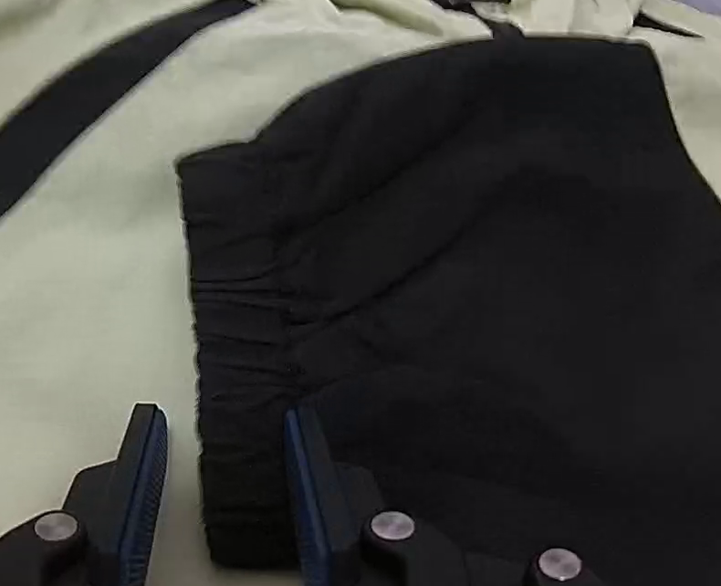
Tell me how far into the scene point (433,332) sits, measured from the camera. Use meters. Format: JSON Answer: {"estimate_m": 0.147}
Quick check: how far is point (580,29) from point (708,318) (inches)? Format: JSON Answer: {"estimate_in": 5.6}
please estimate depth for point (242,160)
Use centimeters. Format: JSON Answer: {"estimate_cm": 16.1}
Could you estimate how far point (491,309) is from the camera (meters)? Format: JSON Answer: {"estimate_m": 0.153}
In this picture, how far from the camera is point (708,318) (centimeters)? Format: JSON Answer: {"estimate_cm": 15.8}
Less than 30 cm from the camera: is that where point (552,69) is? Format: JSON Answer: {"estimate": true}
